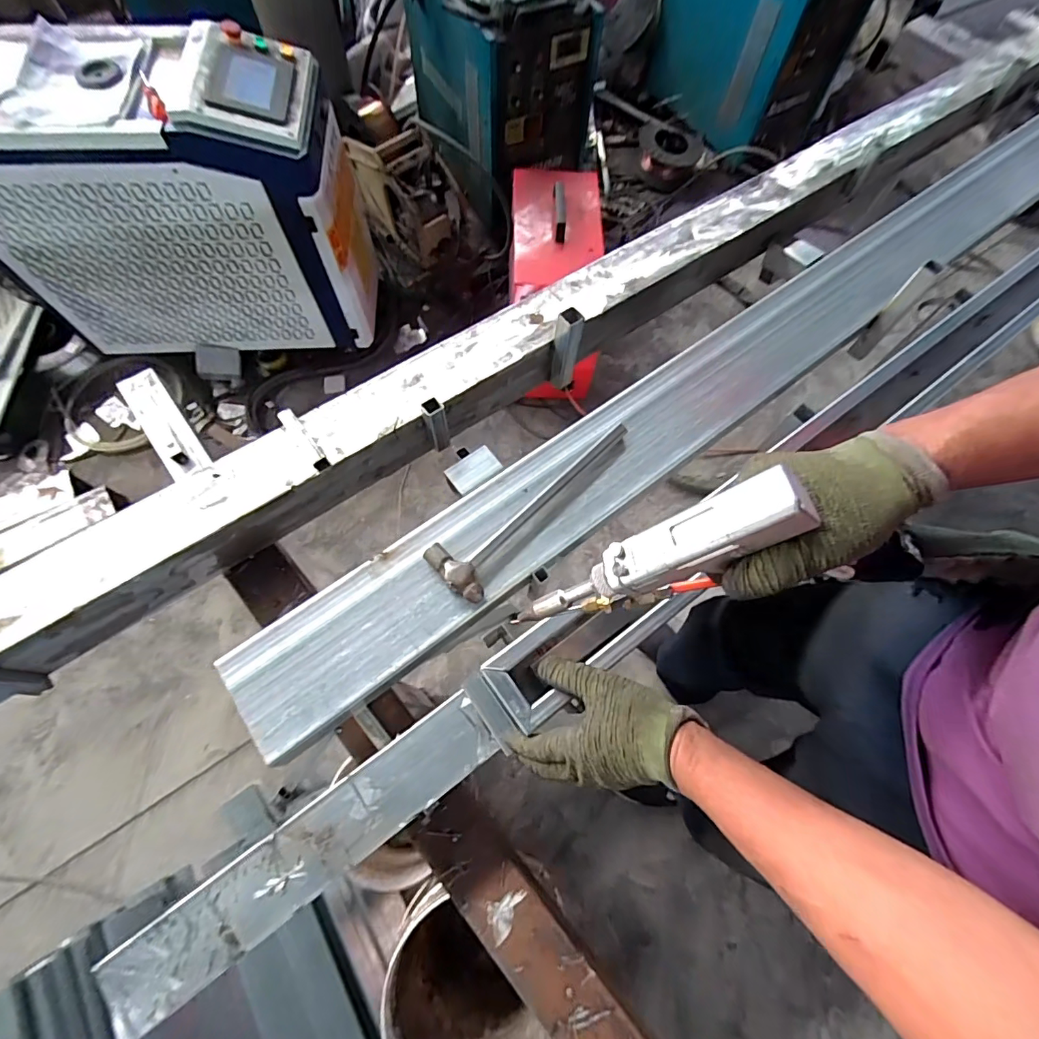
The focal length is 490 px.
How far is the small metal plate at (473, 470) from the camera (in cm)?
73.4
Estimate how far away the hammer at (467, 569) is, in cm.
69.4
